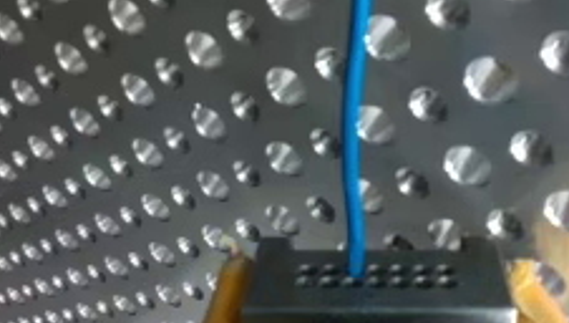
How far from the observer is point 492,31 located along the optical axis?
11.8 cm

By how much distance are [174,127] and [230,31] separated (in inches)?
1.48

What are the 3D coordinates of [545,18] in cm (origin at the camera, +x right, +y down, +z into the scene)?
(3.9, -2.2, 11.2)

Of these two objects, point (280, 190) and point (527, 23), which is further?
point (280, 190)

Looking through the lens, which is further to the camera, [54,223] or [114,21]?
[54,223]

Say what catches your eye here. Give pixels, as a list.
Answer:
- cable (361, 49)

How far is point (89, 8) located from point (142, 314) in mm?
118

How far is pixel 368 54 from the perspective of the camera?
0.446 feet

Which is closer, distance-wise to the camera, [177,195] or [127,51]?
[127,51]

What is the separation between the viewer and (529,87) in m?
0.12

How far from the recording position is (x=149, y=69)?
0.571 ft

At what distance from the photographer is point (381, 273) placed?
0.386 feet

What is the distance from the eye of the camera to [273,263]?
0.406 feet

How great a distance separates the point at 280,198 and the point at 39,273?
0.467 feet

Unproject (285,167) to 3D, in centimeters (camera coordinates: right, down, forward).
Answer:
(0.0, 0.1, 17.0)

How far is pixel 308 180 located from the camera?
16.6 cm

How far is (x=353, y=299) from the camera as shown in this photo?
4.41 inches
